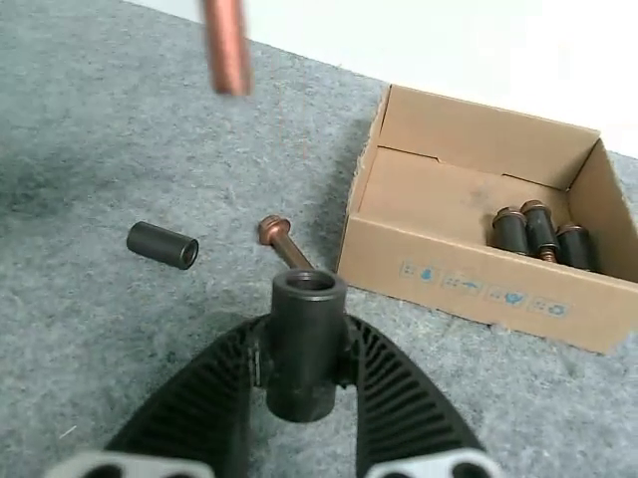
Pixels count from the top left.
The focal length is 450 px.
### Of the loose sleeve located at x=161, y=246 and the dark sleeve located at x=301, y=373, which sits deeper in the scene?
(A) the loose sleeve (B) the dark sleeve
(A)

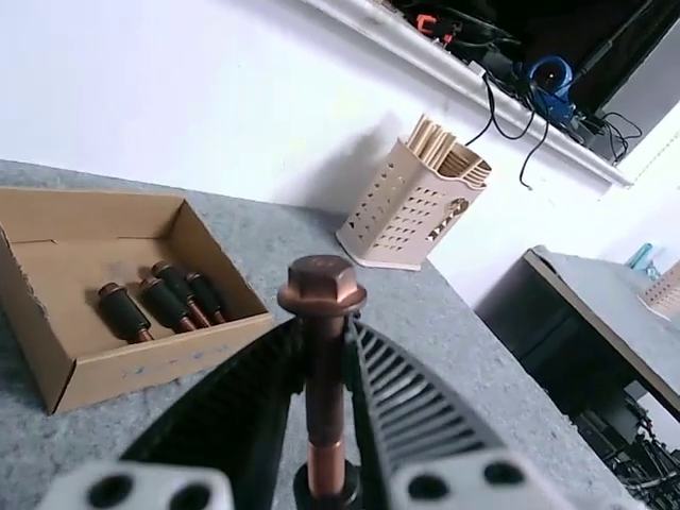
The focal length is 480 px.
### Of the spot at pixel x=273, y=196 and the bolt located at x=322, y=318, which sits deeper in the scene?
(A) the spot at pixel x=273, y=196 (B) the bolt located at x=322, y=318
(A)

